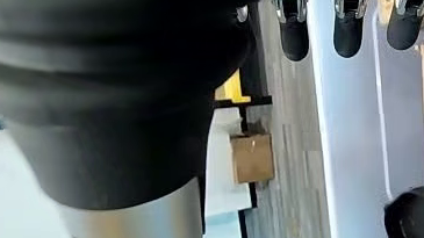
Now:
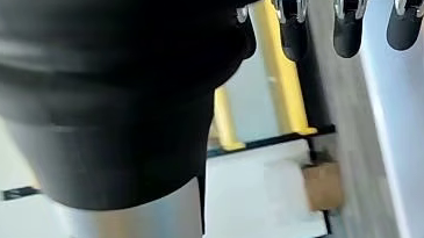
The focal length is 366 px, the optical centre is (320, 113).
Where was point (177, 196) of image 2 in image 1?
on the gripper
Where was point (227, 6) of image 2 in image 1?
on the gripper
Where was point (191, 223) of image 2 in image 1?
on the gripper
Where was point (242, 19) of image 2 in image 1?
on the gripper
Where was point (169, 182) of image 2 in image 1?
on the gripper
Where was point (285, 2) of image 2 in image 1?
on the gripper
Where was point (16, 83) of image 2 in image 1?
on the gripper
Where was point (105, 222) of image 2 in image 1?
on the gripper
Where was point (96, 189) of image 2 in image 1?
on the gripper
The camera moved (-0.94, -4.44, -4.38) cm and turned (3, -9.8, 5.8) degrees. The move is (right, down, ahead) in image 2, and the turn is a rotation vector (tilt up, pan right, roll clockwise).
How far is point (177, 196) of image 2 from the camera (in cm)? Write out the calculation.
Match in image 1: it moves with the camera, so can't triangulate
Estimated depth ≈ 7.3 cm
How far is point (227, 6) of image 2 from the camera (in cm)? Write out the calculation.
Match in image 1: it moves with the camera, so can't triangulate
Estimated depth ≈ 6.2 cm
